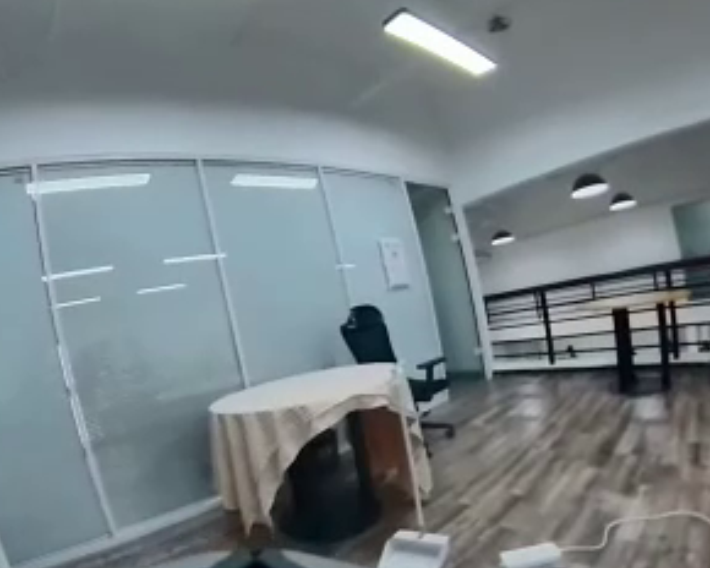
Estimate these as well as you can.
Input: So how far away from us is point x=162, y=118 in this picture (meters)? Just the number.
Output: 2.37
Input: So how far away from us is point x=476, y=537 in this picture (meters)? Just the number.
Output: 1.38
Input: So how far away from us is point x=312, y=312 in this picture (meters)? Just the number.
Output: 2.83
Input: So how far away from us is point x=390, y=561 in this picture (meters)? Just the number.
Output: 1.25
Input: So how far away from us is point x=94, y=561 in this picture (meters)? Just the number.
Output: 1.28
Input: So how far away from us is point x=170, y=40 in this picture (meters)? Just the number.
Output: 2.50
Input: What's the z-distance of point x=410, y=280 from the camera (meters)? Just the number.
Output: 3.74
